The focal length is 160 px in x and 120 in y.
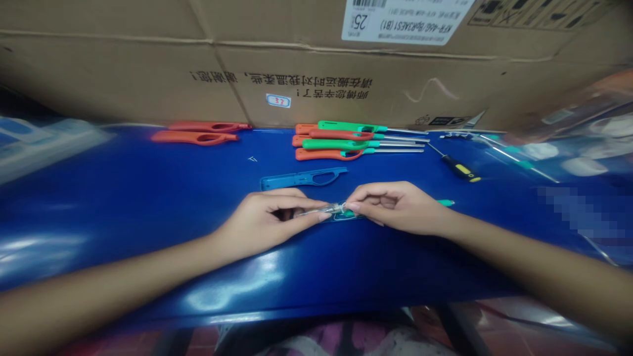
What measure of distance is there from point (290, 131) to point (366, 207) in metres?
0.272

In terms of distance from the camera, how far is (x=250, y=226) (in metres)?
0.161

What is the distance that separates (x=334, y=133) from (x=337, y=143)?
0.104 ft

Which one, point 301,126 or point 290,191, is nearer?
point 290,191

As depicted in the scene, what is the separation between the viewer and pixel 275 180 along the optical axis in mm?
266

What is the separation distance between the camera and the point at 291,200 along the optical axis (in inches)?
7.07

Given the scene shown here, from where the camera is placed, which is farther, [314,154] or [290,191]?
[314,154]

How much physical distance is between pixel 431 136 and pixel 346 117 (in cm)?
21.9

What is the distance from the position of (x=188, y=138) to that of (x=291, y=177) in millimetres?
225

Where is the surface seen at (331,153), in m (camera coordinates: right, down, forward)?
(0.019, -0.062, 0.303)

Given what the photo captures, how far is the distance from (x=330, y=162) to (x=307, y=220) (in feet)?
0.539

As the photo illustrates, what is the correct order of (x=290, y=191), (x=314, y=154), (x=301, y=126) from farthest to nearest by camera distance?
1. (x=301, y=126)
2. (x=314, y=154)
3. (x=290, y=191)

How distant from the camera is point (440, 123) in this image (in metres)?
0.380

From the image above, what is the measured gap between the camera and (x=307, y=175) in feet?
0.906

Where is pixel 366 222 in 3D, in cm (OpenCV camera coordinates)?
(6.1, 8.0, 21.6)

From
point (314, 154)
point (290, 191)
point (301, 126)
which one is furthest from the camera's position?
point (301, 126)

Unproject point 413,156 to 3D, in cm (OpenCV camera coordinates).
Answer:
(19.1, -5.9, 33.3)

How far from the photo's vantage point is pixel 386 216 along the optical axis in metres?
0.179

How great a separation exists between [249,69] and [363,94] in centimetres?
19.4

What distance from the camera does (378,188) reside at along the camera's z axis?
0.635ft

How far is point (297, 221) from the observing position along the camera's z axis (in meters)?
0.178

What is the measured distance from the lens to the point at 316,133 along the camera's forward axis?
298mm
